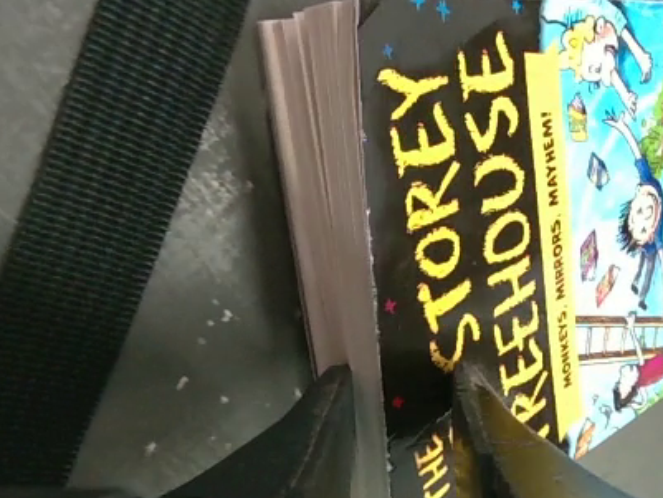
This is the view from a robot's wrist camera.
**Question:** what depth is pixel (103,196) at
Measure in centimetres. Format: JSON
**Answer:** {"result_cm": 12.6}

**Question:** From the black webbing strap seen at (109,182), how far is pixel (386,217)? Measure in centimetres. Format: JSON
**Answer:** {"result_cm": 5.2}

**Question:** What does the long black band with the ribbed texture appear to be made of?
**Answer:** Woven fabric webbing

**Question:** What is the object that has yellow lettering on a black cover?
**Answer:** It is a book.

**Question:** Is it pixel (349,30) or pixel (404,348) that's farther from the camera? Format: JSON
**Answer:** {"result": "pixel (404,348)"}

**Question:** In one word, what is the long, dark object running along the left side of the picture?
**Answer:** Strap

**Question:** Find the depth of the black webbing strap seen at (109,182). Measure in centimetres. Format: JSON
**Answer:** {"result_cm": 12.6}

